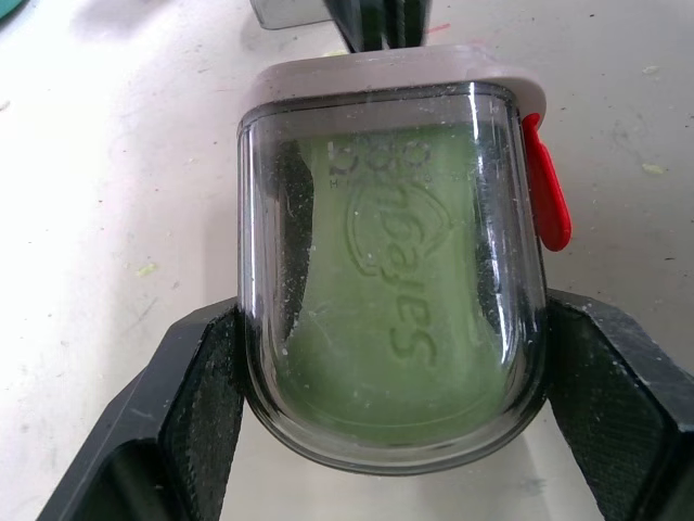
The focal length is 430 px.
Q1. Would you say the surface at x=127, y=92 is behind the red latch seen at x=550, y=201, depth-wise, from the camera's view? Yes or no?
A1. Yes

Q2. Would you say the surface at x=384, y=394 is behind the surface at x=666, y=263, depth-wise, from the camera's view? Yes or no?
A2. No

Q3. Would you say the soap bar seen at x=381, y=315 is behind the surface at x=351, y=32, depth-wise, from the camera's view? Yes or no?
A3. No

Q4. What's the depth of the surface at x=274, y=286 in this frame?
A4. 8.5 centimetres

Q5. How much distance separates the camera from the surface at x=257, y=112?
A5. 9.2 centimetres

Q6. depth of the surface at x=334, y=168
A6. 8.7 centimetres

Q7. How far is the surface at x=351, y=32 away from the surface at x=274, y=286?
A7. 6.6 centimetres

